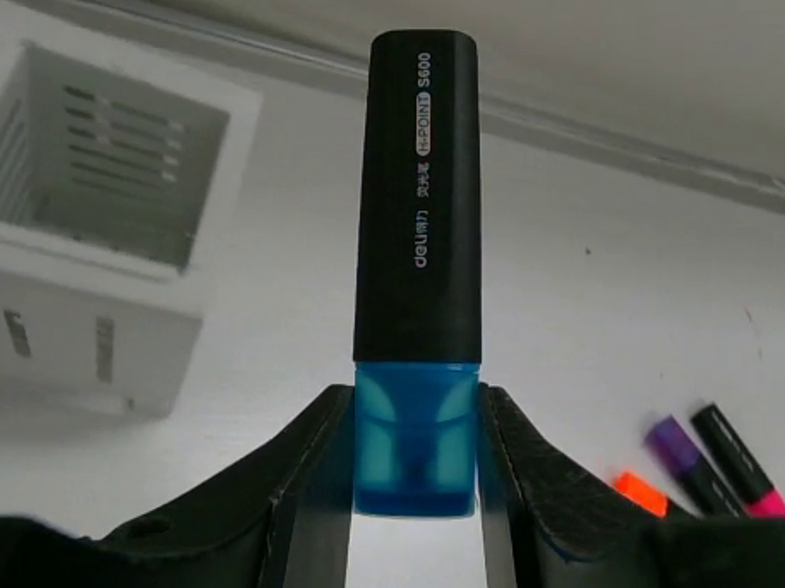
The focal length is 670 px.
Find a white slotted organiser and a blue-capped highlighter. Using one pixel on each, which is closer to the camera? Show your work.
White slotted organiser: pixel (69, 162), depth ≈ 29.6 cm
Blue-capped highlighter: pixel (420, 299), depth ≈ 13.4 cm
Comparison: 13.4 < 29.6
Closer: blue-capped highlighter
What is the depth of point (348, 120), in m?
0.457
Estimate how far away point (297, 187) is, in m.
0.419
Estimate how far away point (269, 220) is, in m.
0.403
